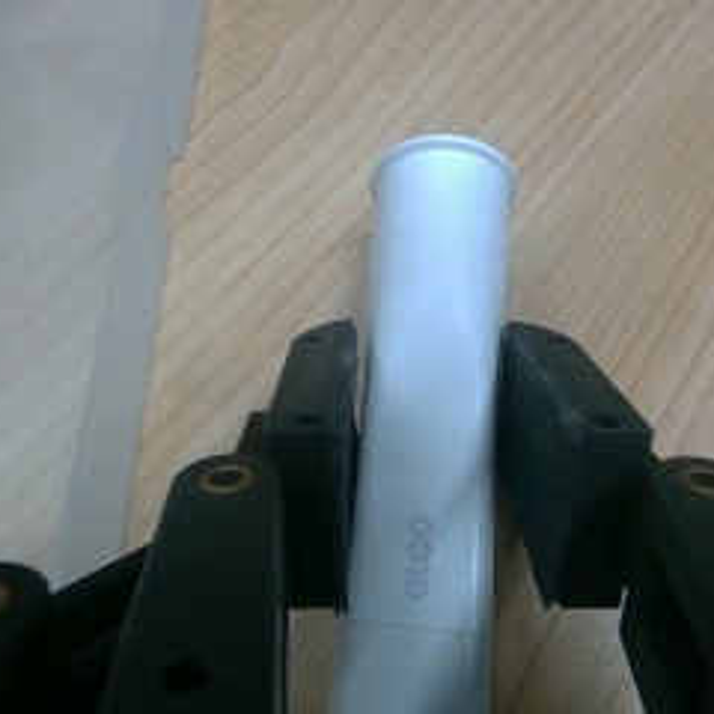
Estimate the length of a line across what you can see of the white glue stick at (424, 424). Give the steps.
Real size ≈ 1.7 cm
Opposite edges: (365, 422), (493, 428)
Size in the image = √((493 − 365)² + (428 − 422)²) = 128 px
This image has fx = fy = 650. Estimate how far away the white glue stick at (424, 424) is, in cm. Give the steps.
Depth = focal length × real size / size in the image = 650 × 1.7 / 128 = 8.6 cm
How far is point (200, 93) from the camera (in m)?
0.158
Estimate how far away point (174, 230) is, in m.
0.140
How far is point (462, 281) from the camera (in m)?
0.094
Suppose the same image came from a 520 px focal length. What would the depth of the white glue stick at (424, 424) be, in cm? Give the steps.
Depth = focal length × real size / size in the image = 520 × 1.7 / 128 = 6.9 cm
